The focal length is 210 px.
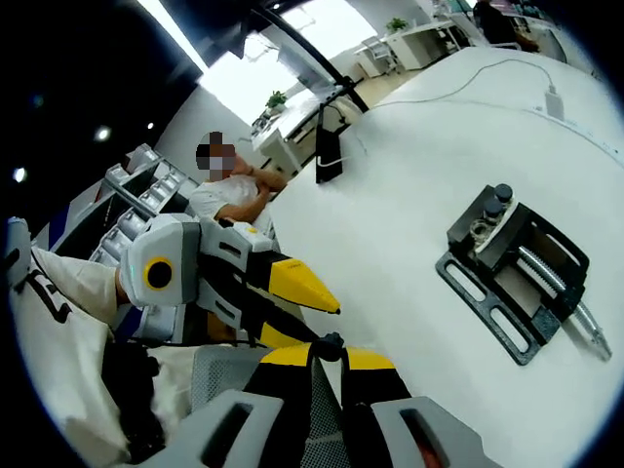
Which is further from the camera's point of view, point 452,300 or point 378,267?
point 378,267

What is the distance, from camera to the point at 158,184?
186.7 centimetres

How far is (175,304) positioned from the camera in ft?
0.454

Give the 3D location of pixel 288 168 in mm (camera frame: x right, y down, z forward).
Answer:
(-513, -1170, 2899)

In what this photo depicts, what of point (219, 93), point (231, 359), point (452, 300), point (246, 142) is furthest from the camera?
point (246, 142)

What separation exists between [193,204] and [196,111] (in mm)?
3713

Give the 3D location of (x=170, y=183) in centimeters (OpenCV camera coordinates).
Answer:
(-207.1, -85.5, 215.6)

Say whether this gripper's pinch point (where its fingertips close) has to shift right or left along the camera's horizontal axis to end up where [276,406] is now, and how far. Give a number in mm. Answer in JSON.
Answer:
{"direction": "left", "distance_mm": 18}

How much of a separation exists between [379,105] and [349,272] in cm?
54.1

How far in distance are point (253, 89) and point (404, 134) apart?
4099 mm

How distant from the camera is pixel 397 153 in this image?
352 millimetres

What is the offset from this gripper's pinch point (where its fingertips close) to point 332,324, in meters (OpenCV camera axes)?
(0.010, 0.042, 0.139)

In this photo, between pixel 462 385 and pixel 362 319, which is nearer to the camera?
pixel 462 385

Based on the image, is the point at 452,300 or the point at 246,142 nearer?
the point at 452,300

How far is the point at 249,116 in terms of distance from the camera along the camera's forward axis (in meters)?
3.329

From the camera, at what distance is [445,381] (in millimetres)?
140

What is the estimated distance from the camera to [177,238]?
12.9cm

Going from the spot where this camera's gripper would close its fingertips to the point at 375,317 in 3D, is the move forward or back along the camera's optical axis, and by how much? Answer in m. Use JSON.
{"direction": "forward", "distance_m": 0.104}

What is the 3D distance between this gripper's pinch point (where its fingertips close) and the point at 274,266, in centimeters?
6.0

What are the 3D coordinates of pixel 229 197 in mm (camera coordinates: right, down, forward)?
(-447, -237, 905)

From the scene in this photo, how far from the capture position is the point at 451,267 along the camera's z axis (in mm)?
194

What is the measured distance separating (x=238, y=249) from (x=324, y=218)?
277 mm

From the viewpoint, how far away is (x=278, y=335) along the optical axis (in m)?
0.133

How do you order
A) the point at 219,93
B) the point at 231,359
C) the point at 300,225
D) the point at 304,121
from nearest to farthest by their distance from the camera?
the point at 231,359, the point at 300,225, the point at 304,121, the point at 219,93

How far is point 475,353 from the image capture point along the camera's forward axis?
0.135 m

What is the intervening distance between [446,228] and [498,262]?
0.100 m

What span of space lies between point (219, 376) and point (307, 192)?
1.424 ft
